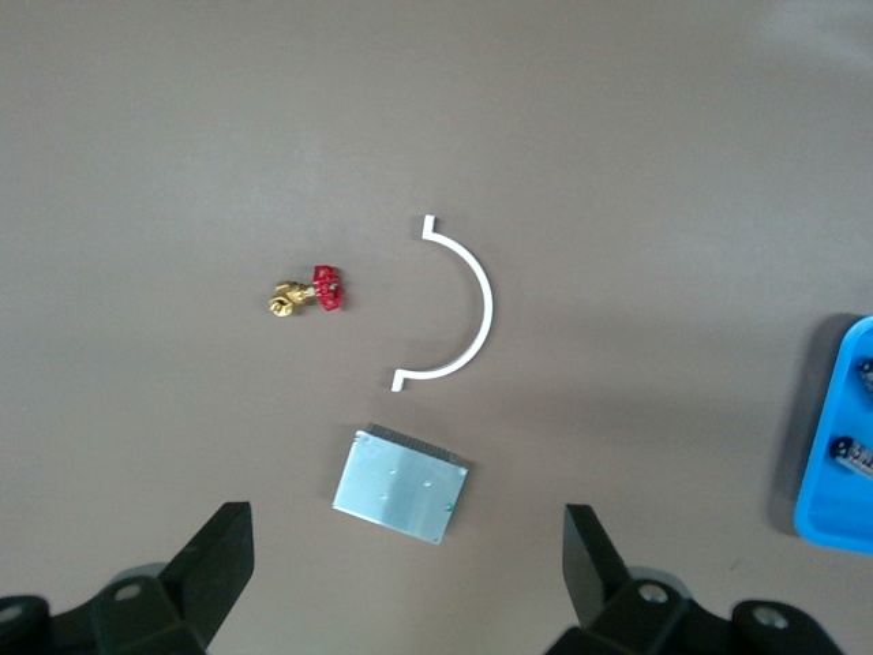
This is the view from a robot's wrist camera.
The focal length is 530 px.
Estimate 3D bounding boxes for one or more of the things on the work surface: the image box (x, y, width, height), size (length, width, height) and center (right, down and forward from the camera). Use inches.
brass valve: [270, 265, 74, 52], [3.1, 1.8, 1.7], [-5.6, -1.5, 23.0] in
white curved handle: [391, 214, 103, 178], [7.8, 3.7, 0.8], [0.5, -0.7, 23.2] in

